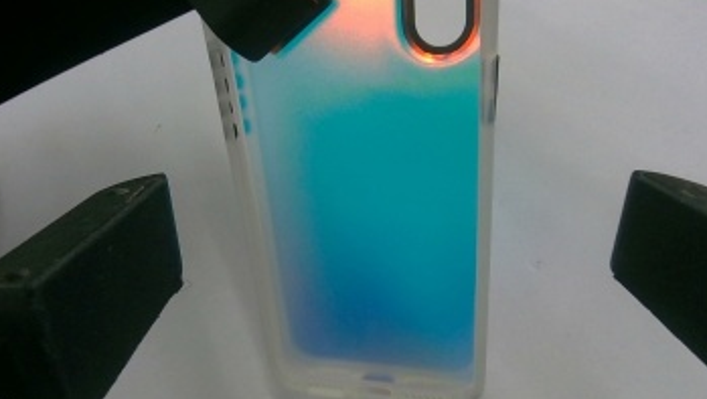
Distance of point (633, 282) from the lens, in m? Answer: Looks like 0.083 m.
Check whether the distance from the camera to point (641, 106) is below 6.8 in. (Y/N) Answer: N
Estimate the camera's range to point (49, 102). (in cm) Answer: Point (49, 102) sits about 38.1 cm away.
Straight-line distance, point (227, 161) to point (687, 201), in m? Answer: They're about 0.262 m apart.
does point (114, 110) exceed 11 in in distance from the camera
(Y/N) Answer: Y
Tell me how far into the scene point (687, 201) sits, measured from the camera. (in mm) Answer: The depth is 72 mm.
